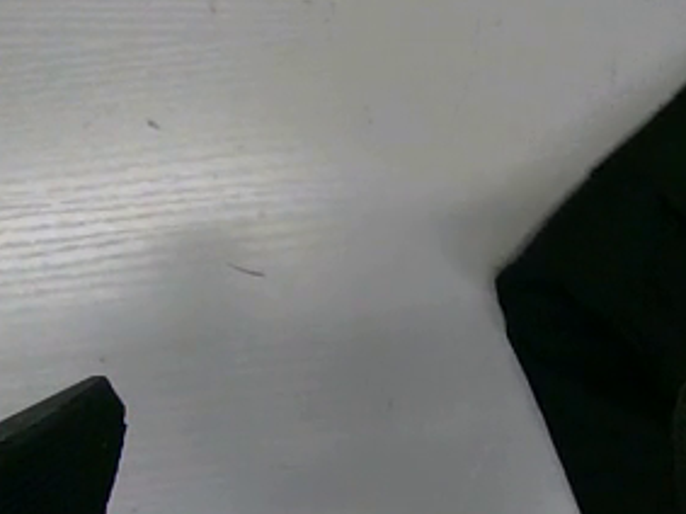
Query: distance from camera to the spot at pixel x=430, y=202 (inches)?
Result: ~13.3 inches
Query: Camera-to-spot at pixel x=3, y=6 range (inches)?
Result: ~12.5 inches
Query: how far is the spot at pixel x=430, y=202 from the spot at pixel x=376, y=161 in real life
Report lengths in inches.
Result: ~0.9 inches
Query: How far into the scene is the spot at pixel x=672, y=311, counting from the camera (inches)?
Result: ~13.5 inches
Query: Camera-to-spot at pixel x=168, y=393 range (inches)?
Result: ~12.8 inches
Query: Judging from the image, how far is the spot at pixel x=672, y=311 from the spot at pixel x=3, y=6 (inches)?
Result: ~9.9 inches
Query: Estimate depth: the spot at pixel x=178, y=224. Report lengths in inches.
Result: ~12.8 inches
